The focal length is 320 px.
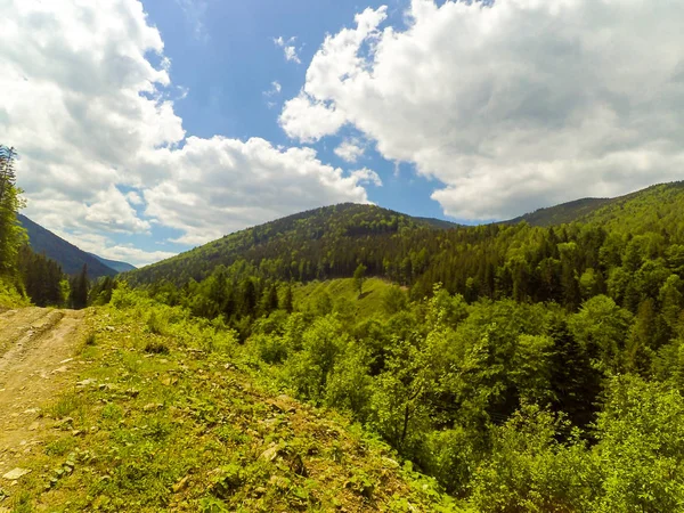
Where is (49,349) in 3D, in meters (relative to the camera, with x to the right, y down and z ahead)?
(-13.80, 4.39, 15.16)

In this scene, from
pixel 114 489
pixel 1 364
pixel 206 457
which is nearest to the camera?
pixel 114 489

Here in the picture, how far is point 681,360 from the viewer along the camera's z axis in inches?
1750

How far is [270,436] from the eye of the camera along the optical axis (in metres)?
9.57

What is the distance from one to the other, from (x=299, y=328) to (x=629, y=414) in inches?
1360

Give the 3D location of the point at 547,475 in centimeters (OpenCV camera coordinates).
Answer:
(847, 904, 1322)

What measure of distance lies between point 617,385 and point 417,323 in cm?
4611

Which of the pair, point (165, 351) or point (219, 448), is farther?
point (165, 351)

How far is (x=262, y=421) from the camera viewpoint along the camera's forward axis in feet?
34.7

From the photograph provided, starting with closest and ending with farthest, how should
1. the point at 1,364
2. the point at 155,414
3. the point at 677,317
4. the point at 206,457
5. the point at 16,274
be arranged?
the point at 206,457
the point at 155,414
the point at 1,364
the point at 16,274
the point at 677,317

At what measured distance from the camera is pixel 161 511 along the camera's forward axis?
6.25 metres

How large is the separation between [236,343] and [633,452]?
29.6 m

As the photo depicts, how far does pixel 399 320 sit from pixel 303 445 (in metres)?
69.4

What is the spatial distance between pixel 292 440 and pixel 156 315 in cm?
1864

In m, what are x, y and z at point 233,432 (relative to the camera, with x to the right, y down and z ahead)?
(-3.09, 4.99, 9.10)

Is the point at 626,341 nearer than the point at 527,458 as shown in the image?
No

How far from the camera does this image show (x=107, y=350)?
14.8 metres

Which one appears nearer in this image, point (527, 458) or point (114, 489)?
point (114, 489)

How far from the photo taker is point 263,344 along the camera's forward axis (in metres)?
38.8

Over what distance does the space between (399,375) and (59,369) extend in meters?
14.4

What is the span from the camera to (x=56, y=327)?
64.6ft

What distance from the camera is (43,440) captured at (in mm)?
7766

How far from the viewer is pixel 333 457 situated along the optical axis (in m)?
9.71
